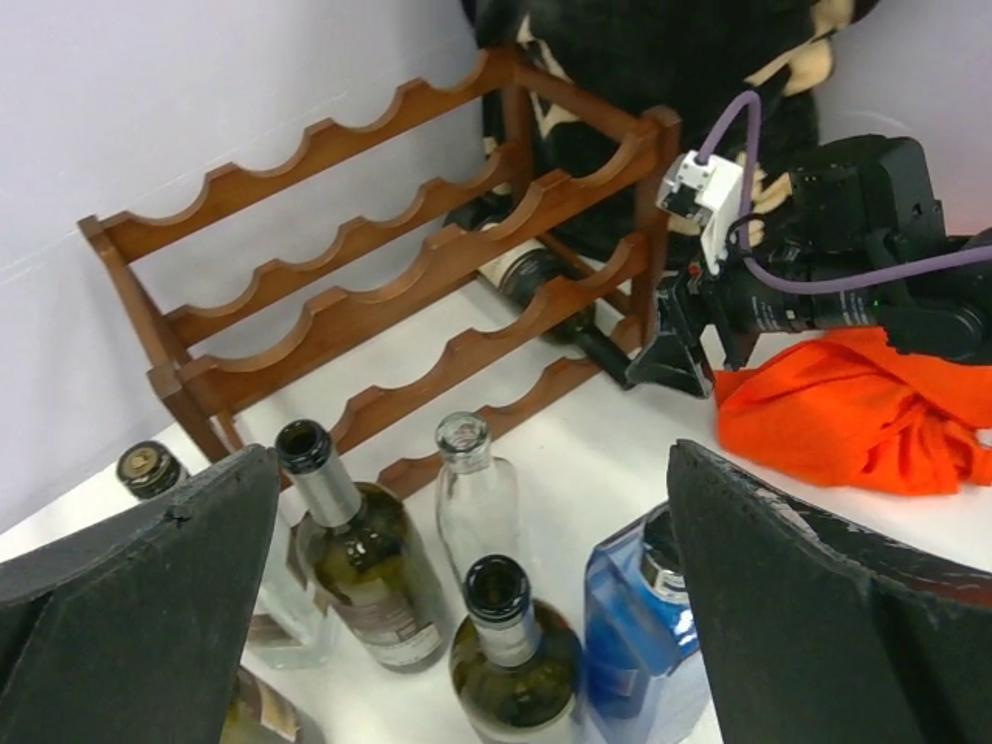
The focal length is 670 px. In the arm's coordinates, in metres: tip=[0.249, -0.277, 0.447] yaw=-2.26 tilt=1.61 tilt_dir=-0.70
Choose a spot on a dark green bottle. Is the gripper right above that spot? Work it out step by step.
Dark green bottle: at (501, 651)
Spot straight below the gripper: below the image
Error right in the image ≈ -0.010 m
Error up in the image ≈ 0.024 m
Image right, in the arm's axes = (cos(yaw), sin(yaw)) = (cos(-2.26), sin(-2.26)) = (-0.636, -0.772)
Image up, in the arm's axes = (-sin(yaw), cos(yaw)) = (0.772, -0.636)
Move = error right × image right + error up × image up = -0.010 × (-0.636, -0.772) + 0.024 × (0.772, -0.636) = (0.025, -0.008) m
New position = tip + move = (0.249, -0.277) + (0.025, -0.008) = (0.274, -0.285) m
Distance to move = √(0.025² + (-0.008)²) = 0.026 m
Lined up (within 0.02 m)? 0.026 ≥ 0.02, so no
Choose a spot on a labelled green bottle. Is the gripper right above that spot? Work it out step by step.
Labelled green bottle: at (354, 543)
Spot straight below the gripper: below the image
Error right in the image ≈ -0.099 m
Error up in the image ≈ 0.103 m
Image right, in the arm's axes = (cos(yaw), sin(yaw)) = (cos(-2.26), sin(-2.26)) = (-0.636, -0.772)
Image up, in the arm's axes = (-sin(yaw), cos(yaw)) = (0.772, -0.636)
Move = error right × image right + error up × image up = -0.099 × (-0.636, -0.772) + 0.103 × (0.772, -0.636) = (0.142, 0.011) m
New position = tip + move = (0.249, -0.277) + (0.142, 0.011) = (0.391, -0.266) m
Distance to move = √(0.142² + 0.011²) = 0.142 m
Lined up (within 0.02 m)? 0.142 ≥ 0.02, so no
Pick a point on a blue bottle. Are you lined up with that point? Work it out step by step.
Blue bottle: at (633, 636)
Spot straight below the gripper: below the image
Error right in the image ≈ 0.049 m
Error up in the image ≈ 0.024 m
Image right, in the arm's axes = (cos(yaw), sin(yaw)) = (cos(-2.26), sin(-2.26)) = (-0.636, -0.772)
Image up, in the arm's axes = (-sin(yaw), cos(yaw)) = (0.772, -0.636)
Move = error right × image right + error up × image up = 0.049 × (-0.636, -0.772) + 0.024 × (0.772, -0.636) = (-0.013, -0.053) m
New position = tip + move = (0.249, -0.277) + (-0.013, -0.053) = (0.236, -0.330) m
Distance to move = √((-0.013)² + (-0.053)²) = 0.055 m
Lined up (within 0.02 m)? 0.055 ≥ 0.02, so no
